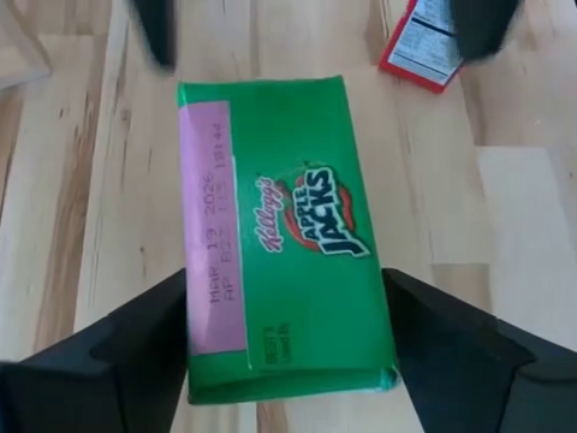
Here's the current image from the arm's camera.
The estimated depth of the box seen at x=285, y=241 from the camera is 0.082 m.
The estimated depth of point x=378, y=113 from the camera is 0.236 m.
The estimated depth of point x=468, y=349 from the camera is 0.072 m.
